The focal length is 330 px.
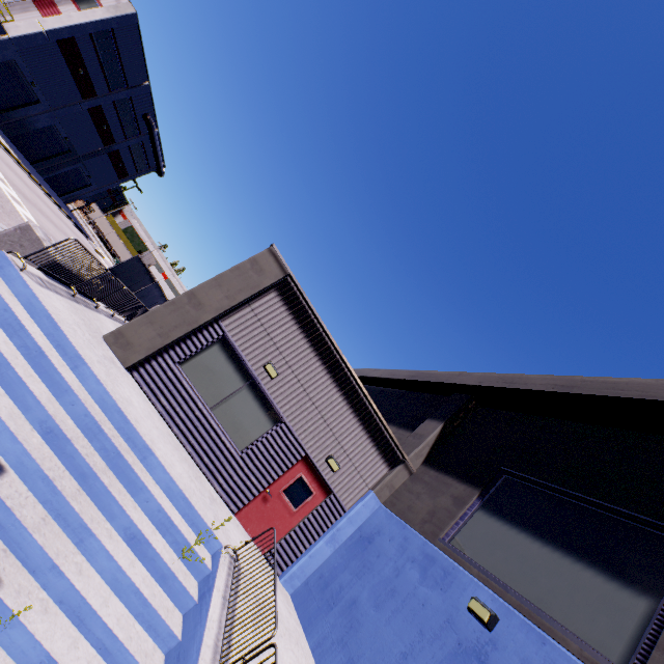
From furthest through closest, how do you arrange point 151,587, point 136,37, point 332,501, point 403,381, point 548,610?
point 136,37 → point 403,381 → point 332,501 → point 548,610 → point 151,587

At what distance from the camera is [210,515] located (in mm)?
6902

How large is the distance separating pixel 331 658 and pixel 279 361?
6815mm

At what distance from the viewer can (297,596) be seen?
354 inches

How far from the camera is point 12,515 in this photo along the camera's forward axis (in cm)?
381

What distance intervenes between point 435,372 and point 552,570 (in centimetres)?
853

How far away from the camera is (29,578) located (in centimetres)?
378

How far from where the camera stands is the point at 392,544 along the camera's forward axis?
8.77 m

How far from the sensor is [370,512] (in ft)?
33.6

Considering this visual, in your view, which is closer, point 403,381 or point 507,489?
point 507,489

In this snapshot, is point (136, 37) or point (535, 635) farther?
point (136, 37)

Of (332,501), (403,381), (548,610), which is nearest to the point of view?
(548,610)

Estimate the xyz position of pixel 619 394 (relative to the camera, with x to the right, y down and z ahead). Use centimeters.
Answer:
(664, 145, 766)

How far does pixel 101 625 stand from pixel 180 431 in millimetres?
4941

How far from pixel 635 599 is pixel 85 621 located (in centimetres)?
795

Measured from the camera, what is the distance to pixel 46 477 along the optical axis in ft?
14.3

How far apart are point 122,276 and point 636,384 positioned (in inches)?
1399

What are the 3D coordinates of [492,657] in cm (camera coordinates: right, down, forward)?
(268, 543, 554)

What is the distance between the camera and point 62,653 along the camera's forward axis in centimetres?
358

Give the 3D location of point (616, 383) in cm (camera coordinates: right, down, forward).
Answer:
(688, 124, 802)

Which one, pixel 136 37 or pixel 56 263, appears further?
pixel 136 37

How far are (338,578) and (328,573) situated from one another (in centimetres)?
46

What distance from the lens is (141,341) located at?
27.5ft
